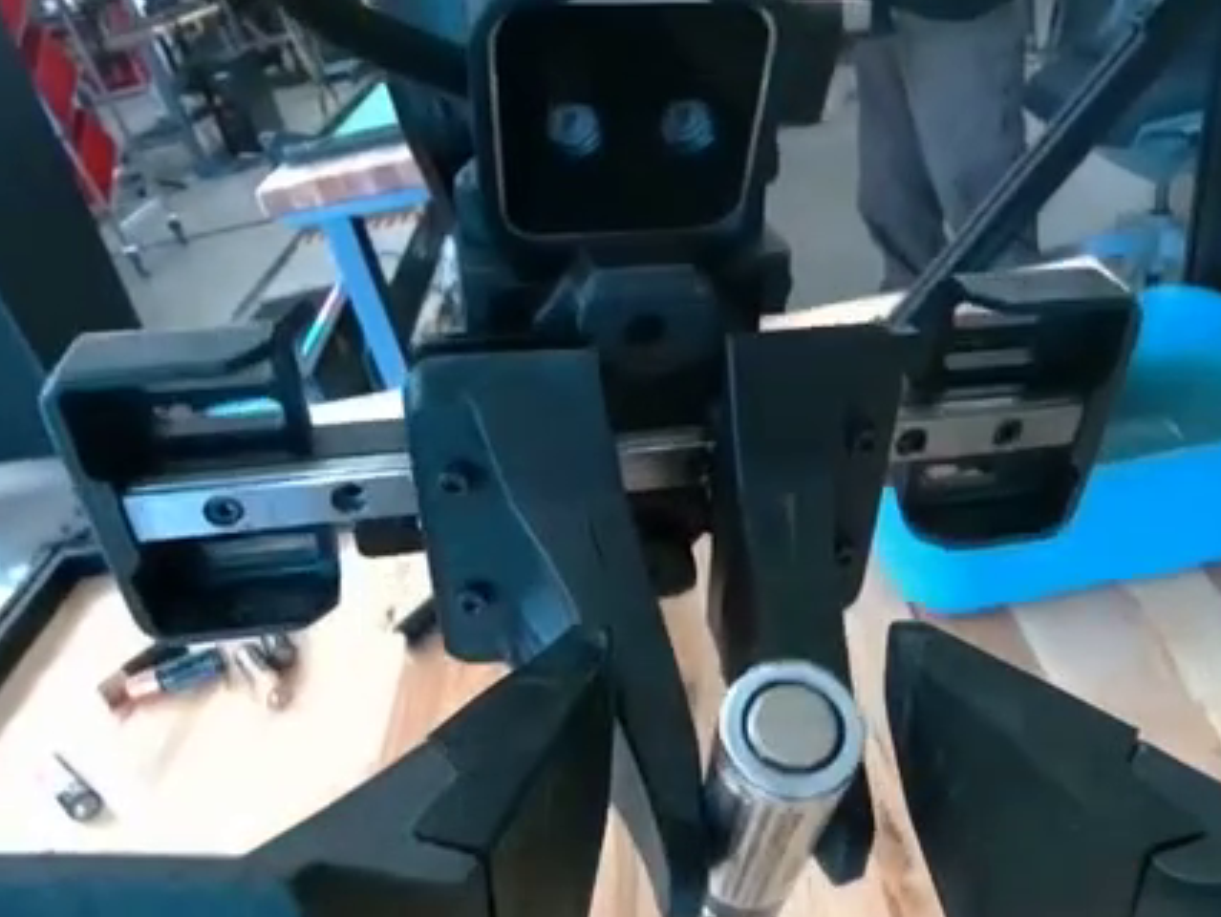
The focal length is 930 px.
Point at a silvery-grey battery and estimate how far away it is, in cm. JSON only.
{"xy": [792, 726], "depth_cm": 9.0}
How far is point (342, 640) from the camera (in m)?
0.496
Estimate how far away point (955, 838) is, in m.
0.088
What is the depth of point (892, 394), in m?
0.149
